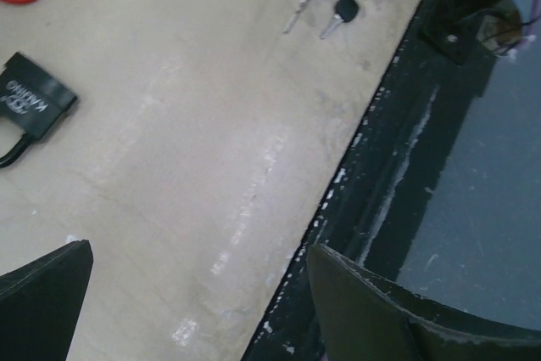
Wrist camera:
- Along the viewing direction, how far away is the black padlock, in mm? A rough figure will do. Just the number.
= 275
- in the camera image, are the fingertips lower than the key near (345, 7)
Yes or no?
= Yes.
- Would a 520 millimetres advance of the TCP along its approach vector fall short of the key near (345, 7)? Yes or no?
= No.
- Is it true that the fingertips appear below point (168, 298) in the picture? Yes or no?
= No.
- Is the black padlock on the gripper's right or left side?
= left
